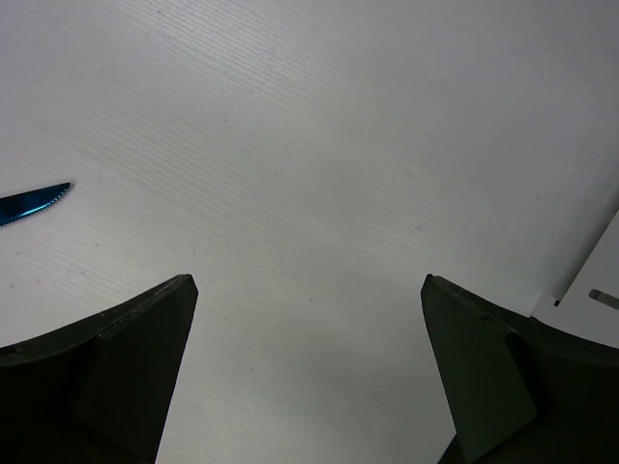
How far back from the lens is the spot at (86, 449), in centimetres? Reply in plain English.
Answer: Seen from the camera, the spot at (86, 449) lies at a depth of 7.9 cm.
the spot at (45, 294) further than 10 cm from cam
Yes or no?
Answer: yes
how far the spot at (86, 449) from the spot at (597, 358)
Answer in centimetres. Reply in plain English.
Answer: The distance from the spot at (86, 449) to the spot at (597, 358) is 10.1 cm.
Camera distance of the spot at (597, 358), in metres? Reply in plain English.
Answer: From the viewpoint of this photo, the spot at (597, 358) is 0.065 m away.
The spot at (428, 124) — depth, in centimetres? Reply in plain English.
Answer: Relative to the camera, the spot at (428, 124) sits at a depth of 25.3 cm.
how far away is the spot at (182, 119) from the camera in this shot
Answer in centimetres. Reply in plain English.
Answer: Along the camera's viewing axis, the spot at (182, 119) is 25.3 cm out.
